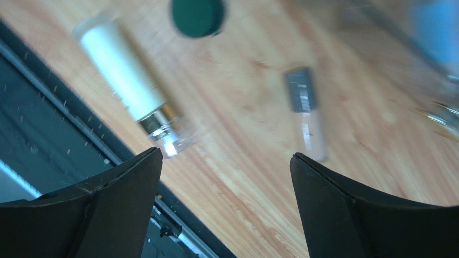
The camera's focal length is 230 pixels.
Question: Taking the top-left corner as the origin, which would have the maximum y pixel coordinate, the beige tube or the cream bottle at (121, 70)?
Answer: The beige tube.

Question: Which of the flat dark-green compact or the cream bottle at (121, 70) could be slid right, as the camera sees it, without getting any closer to the other?
Answer: The flat dark-green compact.

Question: In a swap of the cream bottle at (121, 70) and the flat dark-green compact, is the flat dark-green compact's trip across the image toward the left or right?
Answer: Left.

Question: Seen from the wrist camera, if a straight sideways move brings the gripper against the beige tube, which side of the beige tube, right or left, gets touched?
Answer: Left.

Question: If the beige tube were pushed a little toward the right edge of the frame, would it get farther from the centre?
Answer: Yes.

